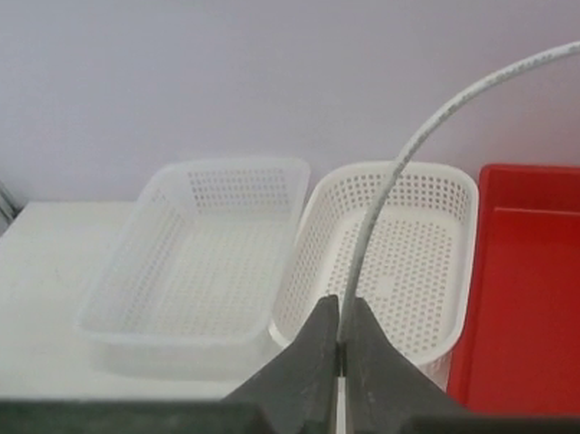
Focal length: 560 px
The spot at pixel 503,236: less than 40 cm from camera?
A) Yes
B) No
B)
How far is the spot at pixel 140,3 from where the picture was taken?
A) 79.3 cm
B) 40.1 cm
A)
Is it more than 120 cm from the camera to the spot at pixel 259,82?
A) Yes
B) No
B)
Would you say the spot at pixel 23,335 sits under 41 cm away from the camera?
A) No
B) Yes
A)
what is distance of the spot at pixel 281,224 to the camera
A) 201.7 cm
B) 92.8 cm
B)
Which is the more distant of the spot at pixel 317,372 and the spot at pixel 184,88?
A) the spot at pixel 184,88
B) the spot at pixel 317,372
A)
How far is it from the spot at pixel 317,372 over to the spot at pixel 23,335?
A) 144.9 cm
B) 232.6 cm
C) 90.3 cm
C)
